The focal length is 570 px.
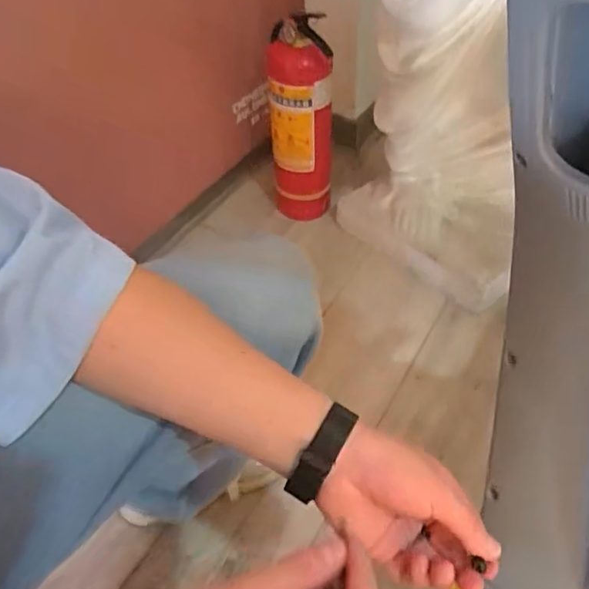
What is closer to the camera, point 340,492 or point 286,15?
point 340,492

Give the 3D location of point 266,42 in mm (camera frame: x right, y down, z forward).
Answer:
(-51, -458, 1014)

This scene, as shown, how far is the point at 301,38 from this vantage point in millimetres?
990

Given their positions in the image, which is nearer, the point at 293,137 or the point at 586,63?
the point at 586,63

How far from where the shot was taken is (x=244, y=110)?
1.188 m

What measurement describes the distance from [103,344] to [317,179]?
0.841 metres

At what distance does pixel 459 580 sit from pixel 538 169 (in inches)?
10.87

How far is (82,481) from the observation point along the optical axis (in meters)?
0.423

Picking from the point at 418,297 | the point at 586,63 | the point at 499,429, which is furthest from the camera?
the point at 418,297

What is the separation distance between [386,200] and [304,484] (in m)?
0.889

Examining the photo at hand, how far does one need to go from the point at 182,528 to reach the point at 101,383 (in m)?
0.542

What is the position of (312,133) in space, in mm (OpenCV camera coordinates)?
(36, -314, 1091)

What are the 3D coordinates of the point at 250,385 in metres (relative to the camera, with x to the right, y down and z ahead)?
(-0.028, 0.060, 0.391)

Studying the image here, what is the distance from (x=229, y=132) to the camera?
1234 millimetres

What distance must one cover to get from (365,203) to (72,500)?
0.964m

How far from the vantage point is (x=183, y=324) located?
39.7 centimetres

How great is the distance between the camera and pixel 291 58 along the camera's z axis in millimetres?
1021

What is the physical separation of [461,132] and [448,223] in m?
0.191

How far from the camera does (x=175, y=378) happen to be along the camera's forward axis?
39.2 centimetres

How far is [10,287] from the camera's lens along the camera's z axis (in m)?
0.360

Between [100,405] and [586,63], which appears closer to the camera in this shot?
[586,63]

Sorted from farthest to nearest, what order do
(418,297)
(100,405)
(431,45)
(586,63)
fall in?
(418,297) > (431,45) > (100,405) > (586,63)

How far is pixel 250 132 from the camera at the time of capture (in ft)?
4.093
